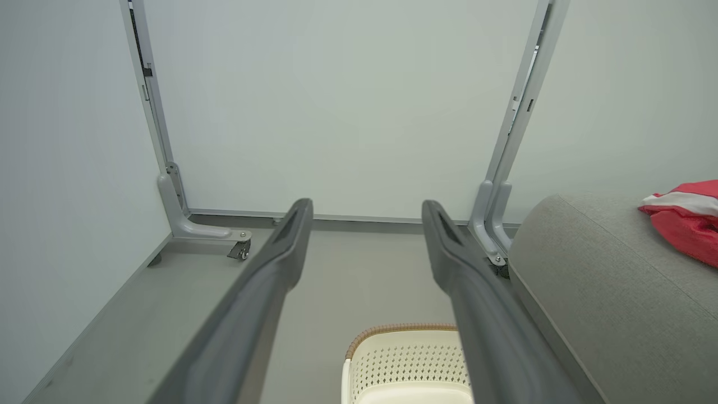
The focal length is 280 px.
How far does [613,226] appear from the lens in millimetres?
500

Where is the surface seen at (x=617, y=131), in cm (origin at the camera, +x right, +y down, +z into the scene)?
(80.7, -19.2, 83.4)

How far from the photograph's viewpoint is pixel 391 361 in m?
0.51

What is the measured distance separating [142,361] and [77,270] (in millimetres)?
226

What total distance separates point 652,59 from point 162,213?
1.43m

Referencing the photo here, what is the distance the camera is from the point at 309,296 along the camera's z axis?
2.350ft

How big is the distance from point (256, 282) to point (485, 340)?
5.7cm

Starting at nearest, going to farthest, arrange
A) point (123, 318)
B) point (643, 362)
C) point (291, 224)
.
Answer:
point (291, 224) < point (643, 362) < point (123, 318)

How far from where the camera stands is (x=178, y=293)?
68.9 cm

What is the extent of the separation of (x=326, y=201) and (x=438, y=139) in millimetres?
396

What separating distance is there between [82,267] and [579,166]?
131.7cm

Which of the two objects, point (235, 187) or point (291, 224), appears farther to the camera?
point (235, 187)

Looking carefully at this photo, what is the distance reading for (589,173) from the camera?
901 millimetres

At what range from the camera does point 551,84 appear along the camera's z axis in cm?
76.0

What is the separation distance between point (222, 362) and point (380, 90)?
75.9cm

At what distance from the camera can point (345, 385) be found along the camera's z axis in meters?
0.38

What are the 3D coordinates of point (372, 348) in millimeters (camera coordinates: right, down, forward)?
(22, 278, 483)

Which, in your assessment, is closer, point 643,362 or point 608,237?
point 643,362

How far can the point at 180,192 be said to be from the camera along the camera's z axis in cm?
83.0

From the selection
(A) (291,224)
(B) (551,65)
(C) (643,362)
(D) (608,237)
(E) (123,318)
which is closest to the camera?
(A) (291,224)

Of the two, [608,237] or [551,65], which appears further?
[551,65]

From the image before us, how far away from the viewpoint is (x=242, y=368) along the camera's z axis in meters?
0.06

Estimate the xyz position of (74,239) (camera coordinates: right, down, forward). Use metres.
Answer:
(-0.509, 0.085, 0.462)
